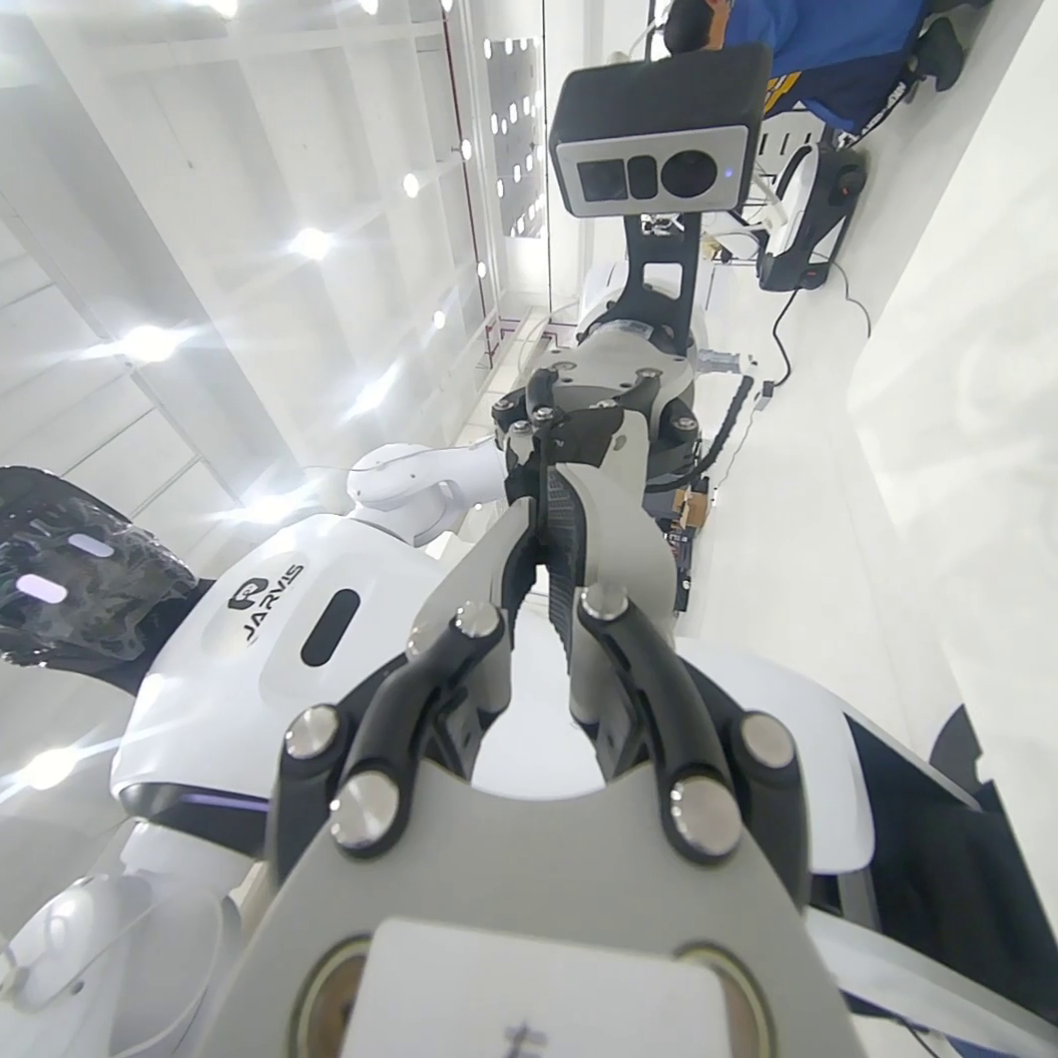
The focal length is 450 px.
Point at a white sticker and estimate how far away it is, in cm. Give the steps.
Position in the image: (441, 990)
Endpoints: (360, 988), (720, 988)
Apparent size = 720 − 360 = 360 px
Physical size ≈ 3.8 cm
Depth = focal length × physical size / apparent size = 450 × 3.8 / 360 = 4.8 cm
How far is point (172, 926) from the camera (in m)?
0.32
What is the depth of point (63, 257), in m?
2.99
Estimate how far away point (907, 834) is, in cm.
54.5
